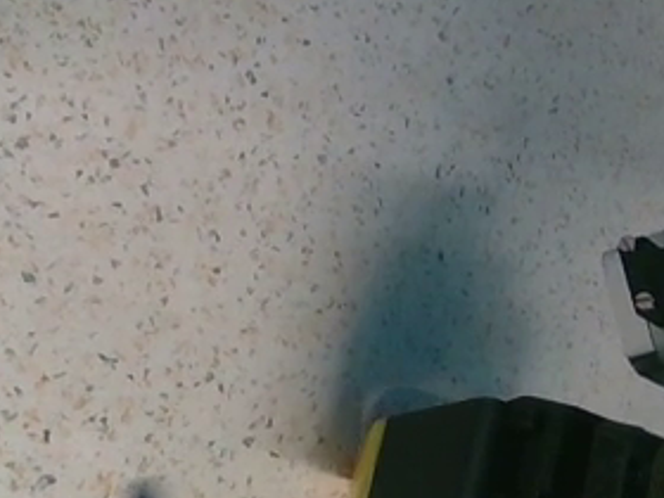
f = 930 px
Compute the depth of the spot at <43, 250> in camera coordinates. 23.9 centimetres.
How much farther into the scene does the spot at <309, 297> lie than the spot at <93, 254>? 6.1 centimetres.
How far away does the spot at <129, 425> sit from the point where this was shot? 26.0 centimetres.
